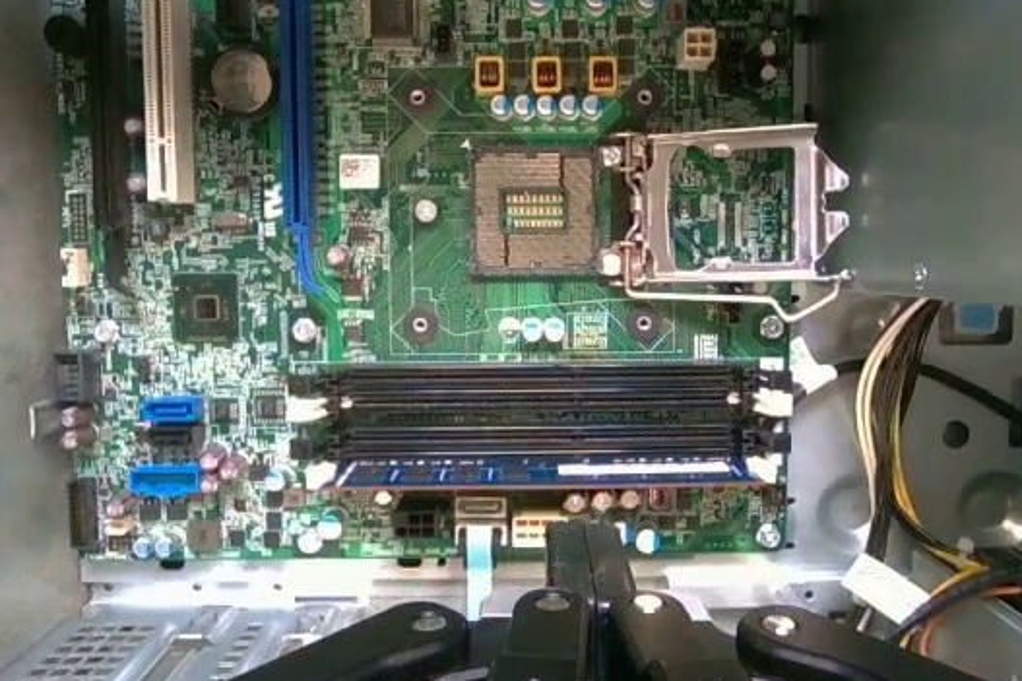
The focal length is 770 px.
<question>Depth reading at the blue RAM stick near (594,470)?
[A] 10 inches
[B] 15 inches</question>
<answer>A</answer>
